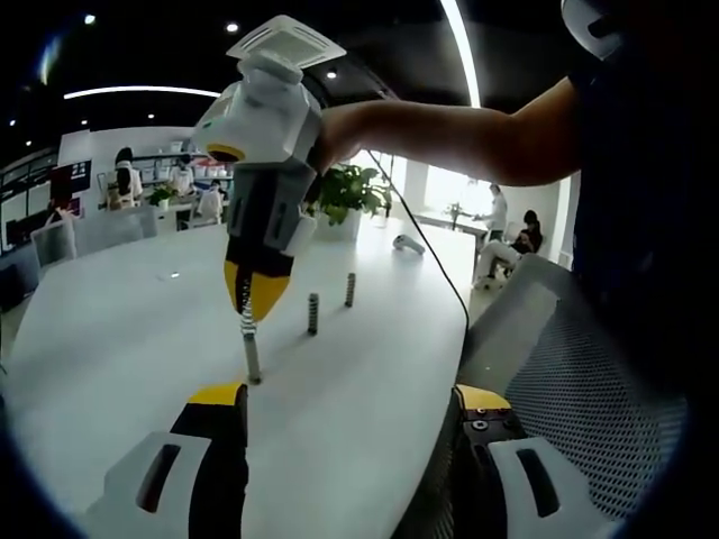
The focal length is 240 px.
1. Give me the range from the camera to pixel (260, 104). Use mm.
102 mm
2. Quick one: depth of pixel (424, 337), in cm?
33.9 cm
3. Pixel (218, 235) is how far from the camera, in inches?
35.0 in
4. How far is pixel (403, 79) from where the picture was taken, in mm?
2852 mm
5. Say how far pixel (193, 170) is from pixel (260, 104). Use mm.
5730 mm
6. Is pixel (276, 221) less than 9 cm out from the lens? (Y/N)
N
